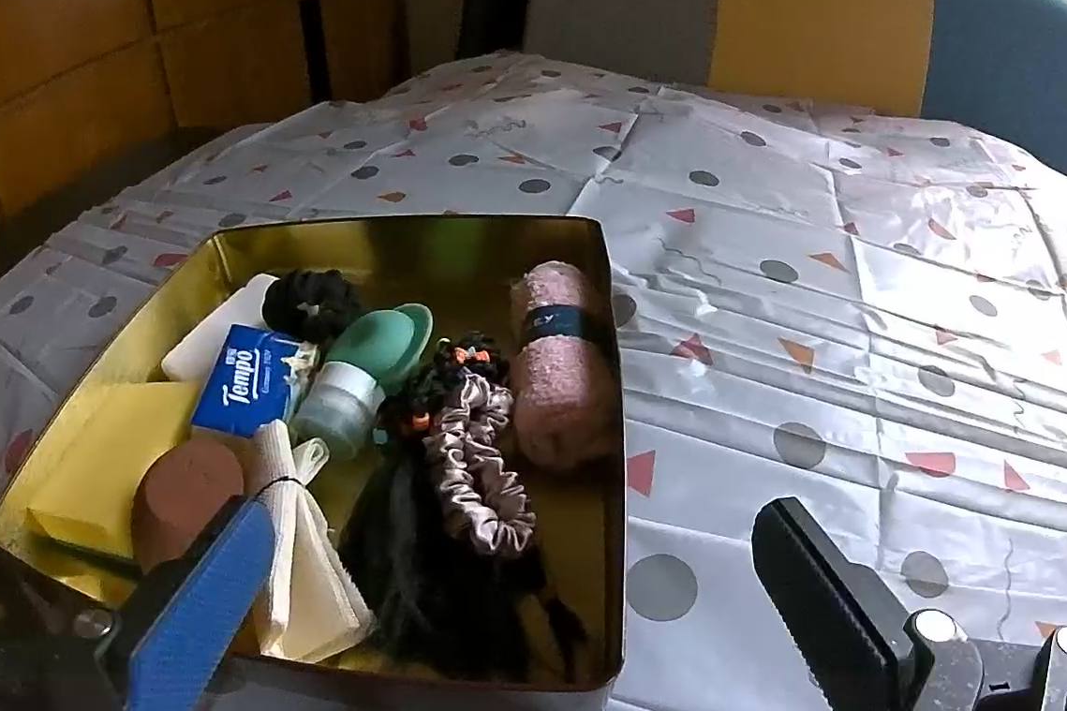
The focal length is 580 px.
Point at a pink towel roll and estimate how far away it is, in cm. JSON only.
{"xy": [565, 419], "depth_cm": 24.3}
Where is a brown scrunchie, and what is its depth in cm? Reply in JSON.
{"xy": [487, 511], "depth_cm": 21.0}
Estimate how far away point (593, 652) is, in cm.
19.1
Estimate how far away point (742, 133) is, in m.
0.603
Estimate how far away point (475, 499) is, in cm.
21.9
